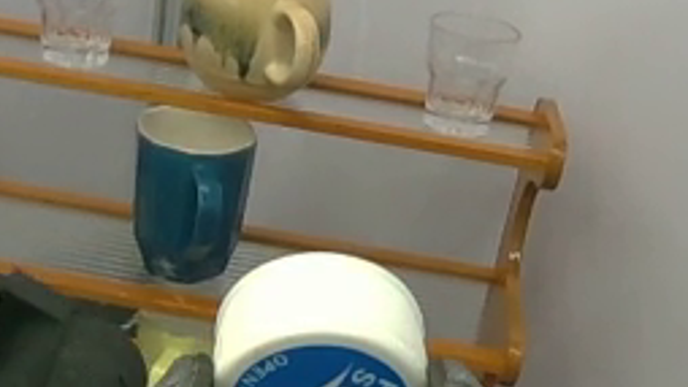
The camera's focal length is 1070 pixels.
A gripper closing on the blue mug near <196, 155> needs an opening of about 7.4 cm.
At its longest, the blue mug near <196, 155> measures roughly 12.0 cm.
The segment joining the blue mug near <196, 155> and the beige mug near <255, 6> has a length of 10.4 cm.
